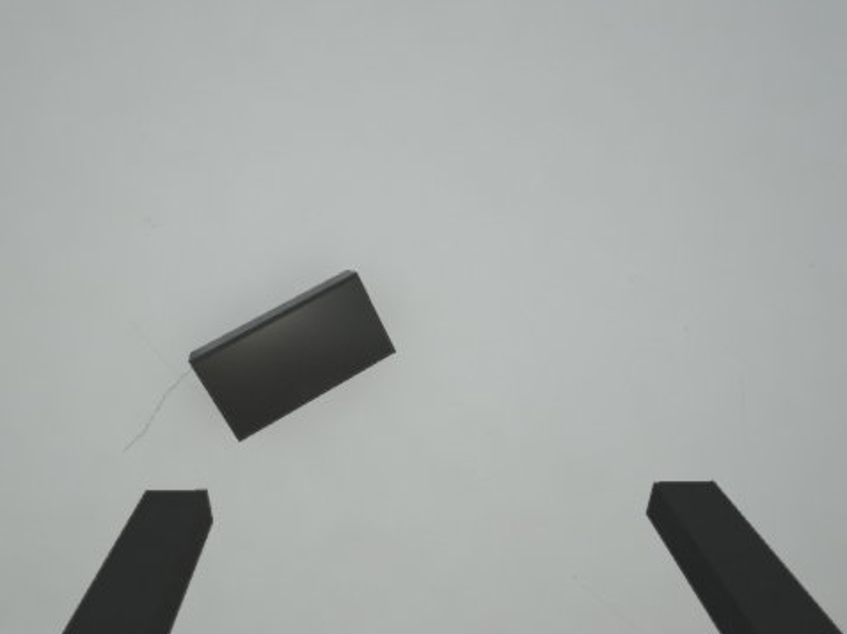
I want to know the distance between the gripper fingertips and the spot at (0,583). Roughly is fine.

The spot at (0,583) is 6 in away.

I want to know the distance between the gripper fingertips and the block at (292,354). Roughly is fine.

The block at (292,354) is 3 in away.

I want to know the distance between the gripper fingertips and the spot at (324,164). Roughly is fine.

The spot at (324,164) is 4 in away.

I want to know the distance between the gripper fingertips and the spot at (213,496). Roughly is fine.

The spot at (213,496) is 4 in away.

